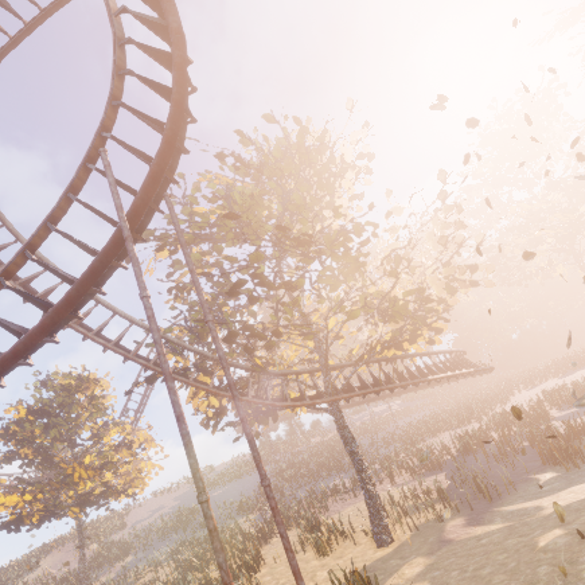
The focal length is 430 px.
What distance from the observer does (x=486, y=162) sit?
44047 mm

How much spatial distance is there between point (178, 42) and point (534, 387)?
135 ft

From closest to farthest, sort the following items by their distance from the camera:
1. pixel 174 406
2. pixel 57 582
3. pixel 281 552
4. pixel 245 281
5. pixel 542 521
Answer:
pixel 174 406 < pixel 542 521 < pixel 245 281 < pixel 281 552 < pixel 57 582

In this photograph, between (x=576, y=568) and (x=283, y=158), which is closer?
(x=576, y=568)

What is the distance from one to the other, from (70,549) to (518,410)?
186ft

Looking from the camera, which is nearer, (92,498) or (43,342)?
(43,342)

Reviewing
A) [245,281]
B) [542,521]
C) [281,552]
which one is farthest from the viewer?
[281,552]

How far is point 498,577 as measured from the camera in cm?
922

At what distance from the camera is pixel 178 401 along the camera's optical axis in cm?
753

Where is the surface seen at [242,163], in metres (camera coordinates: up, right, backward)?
(5.70, -2.20, -20.18)

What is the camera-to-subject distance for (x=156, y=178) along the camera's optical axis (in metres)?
10.8

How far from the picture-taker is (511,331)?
72.1 metres

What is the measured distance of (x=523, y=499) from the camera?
1557 cm

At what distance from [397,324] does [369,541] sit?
9.68 meters

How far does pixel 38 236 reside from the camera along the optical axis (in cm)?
1020

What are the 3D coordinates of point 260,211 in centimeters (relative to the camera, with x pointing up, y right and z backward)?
(350, -141, -1979)

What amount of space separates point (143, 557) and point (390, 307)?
1243 inches

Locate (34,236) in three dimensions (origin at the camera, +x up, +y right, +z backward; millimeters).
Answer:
(1226, -5862, -10153)

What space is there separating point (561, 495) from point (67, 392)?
30.1 meters

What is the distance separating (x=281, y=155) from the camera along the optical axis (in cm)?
2092

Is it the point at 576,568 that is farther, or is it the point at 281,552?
the point at 281,552

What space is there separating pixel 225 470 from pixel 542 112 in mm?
60621

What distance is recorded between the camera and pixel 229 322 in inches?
679
